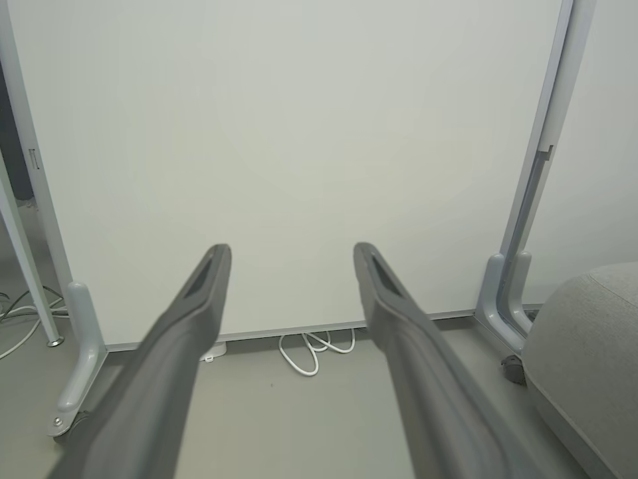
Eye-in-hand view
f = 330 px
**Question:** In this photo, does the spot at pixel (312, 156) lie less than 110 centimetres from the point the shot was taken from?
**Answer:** Yes.

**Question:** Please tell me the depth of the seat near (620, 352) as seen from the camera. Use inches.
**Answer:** 18.2

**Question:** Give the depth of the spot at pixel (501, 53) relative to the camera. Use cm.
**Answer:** 61.3

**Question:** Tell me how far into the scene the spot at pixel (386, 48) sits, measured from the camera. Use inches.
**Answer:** 22.4

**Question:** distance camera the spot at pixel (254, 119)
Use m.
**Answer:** 0.571

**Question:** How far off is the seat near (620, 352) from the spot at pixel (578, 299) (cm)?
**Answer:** 10.3

